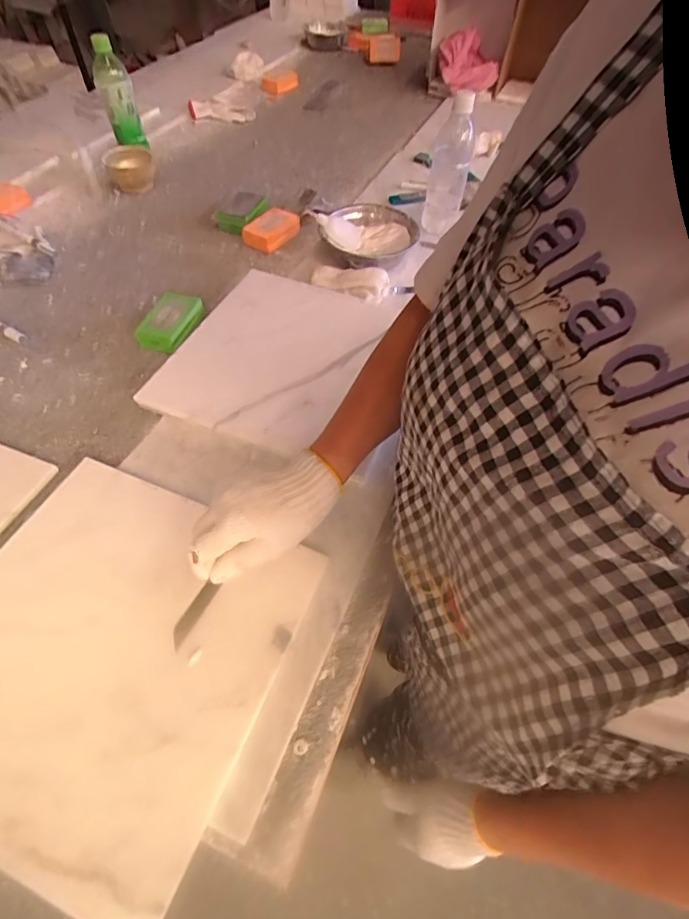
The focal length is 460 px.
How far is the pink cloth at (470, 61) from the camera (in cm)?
123.1
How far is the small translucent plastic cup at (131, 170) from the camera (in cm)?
91.1
